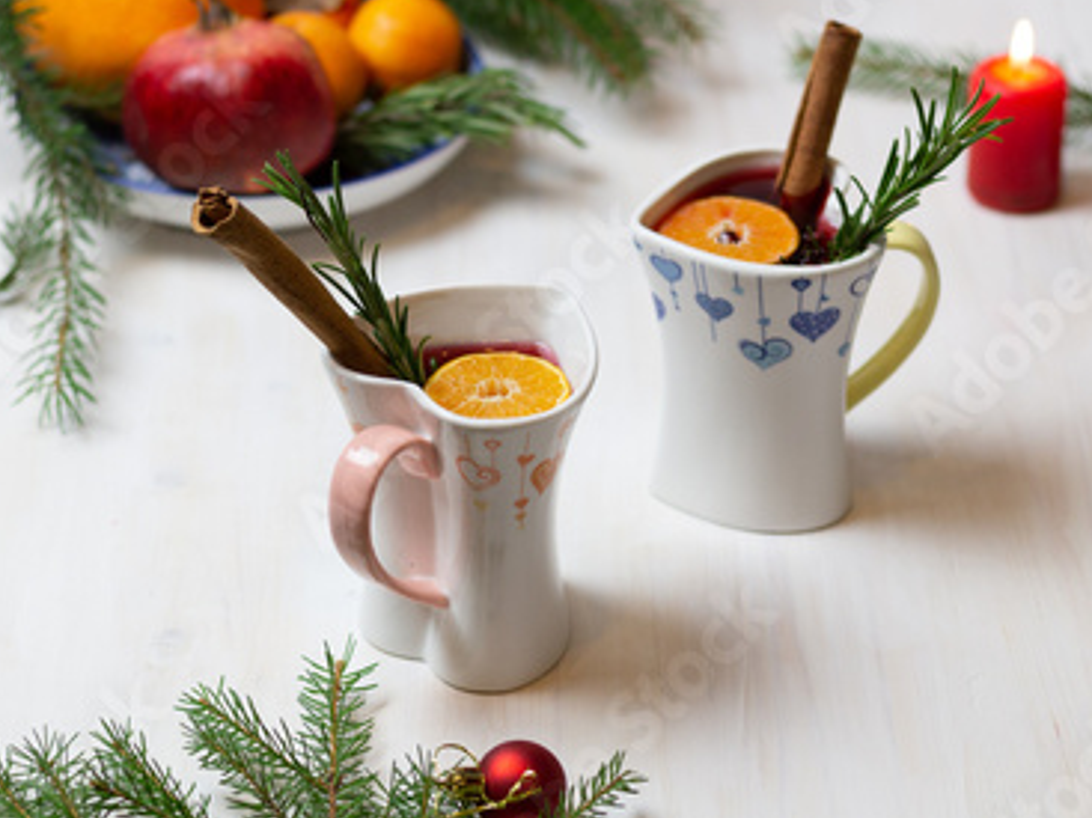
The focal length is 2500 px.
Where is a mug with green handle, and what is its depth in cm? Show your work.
Location: (763, 367)
Edge pixels: (763, 530), (766, 153)
Size in the image = sqrt((766 - 763)^2 + (530 - 153)^2) = 377 px
Actual size ≈ 12.9 cm
Depth = focal length * actual size / size in the image = 2500 * 12.9 / 377 = 85.5 cm
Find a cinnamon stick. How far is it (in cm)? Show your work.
Location: (816, 126)
Edge pixels: (801, 233), (840, 25)
Size in the image = sqrt((840 - 801)^2 + (233 - 25)^2) = 212 px
Actual size ≈ 7.2 cm
Depth = focal length * actual size / size in the image = 2500 * 7.2 / 212 = 84.9 cm
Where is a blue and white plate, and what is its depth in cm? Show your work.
Location: (266, 203)
Edge pixels: (126, 194), (459, 153)
Size in the image = sqrt((459 - 126)^2 + (194 - 153)^2) = 336 px
Actual size ≈ 13.7 cm
Depth = focal length * actual size / size in the image = 2500 * 13.7 / 336 = 101.9 cm
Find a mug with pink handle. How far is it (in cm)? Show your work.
Location: (462, 498)
Edge pixels: (447, 682), (480, 287)
Size in the image = sqrt((480 - 447)^2 + (682 - 287)^2) = 396 px
Actual size ≈ 12.8 cm
Depth = focal length * actual size / size in the image = 2500 * 12.8 / 396 = 80.8 cm
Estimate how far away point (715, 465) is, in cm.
87.6
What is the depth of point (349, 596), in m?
0.861
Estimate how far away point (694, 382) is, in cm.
86.0
